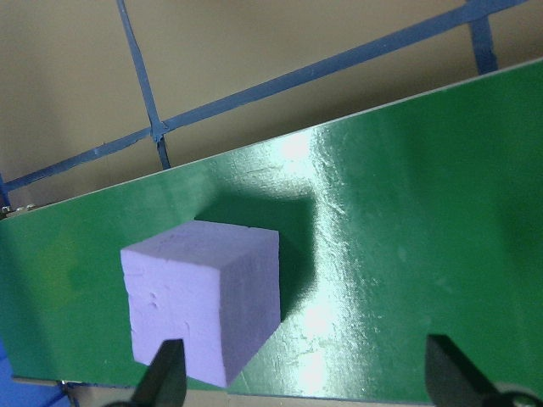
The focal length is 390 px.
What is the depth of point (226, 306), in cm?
17.8
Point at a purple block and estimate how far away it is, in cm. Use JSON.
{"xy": [204, 298], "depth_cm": 17.7}
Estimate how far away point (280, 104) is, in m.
0.274
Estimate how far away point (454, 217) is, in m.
0.175
